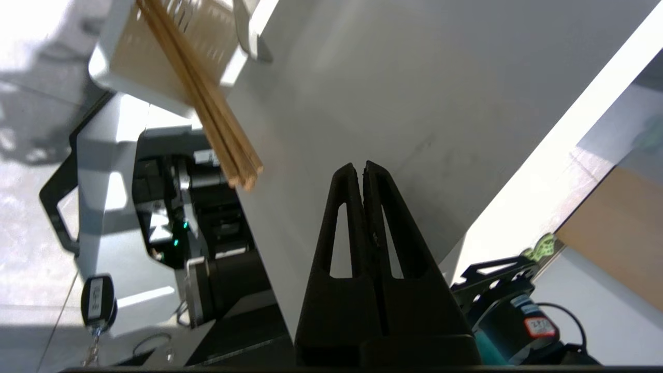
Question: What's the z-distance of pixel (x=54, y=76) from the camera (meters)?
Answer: Its depth is about 0.678 meters.

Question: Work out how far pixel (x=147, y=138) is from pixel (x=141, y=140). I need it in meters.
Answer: Around 0.010 meters.

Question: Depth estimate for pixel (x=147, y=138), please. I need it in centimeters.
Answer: Looks like 53.8 centimeters.

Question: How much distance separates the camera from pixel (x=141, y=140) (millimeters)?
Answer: About 535 millimeters.

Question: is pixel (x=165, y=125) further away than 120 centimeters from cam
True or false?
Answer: False

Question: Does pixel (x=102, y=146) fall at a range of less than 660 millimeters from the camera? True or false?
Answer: True

